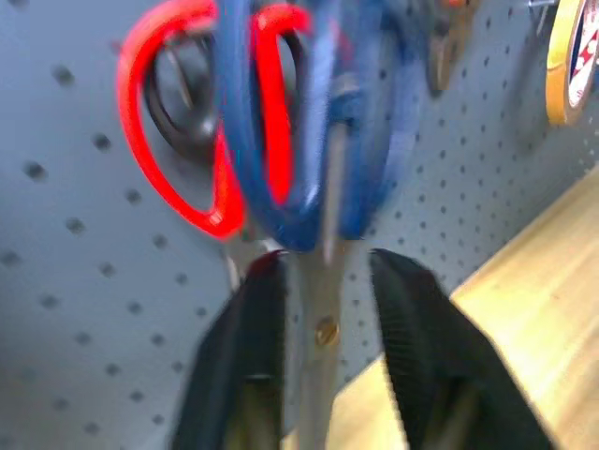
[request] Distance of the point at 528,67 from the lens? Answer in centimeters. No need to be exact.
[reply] 28 cm
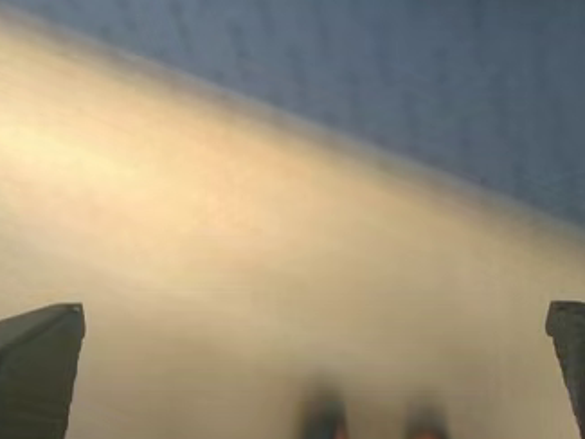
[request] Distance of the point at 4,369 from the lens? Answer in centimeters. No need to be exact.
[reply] 7 cm
